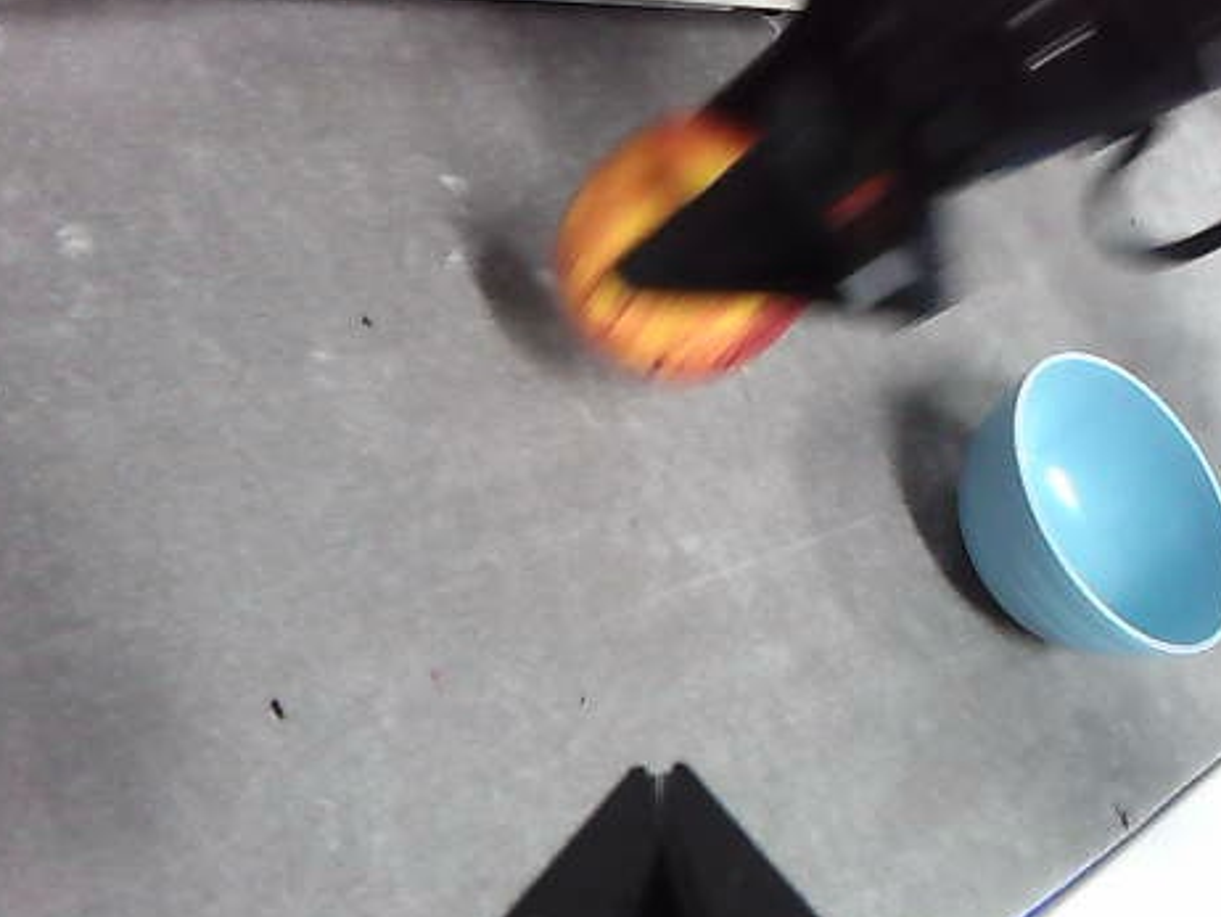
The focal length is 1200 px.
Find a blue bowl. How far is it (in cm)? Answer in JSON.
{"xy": [1098, 532], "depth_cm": 50.7}
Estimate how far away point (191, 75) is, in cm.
36.4
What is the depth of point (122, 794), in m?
0.277
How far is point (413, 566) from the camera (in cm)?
34.0
